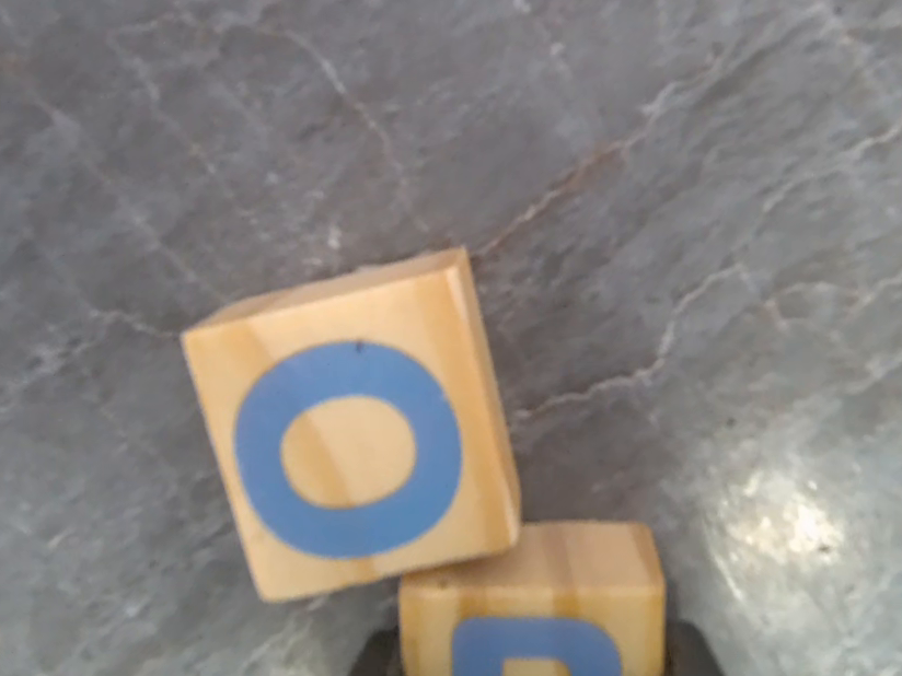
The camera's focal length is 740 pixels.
The block near (347,381) is at a depth of 3.1 inches.
The true width of the block near (347,381) is 1.2 inches.
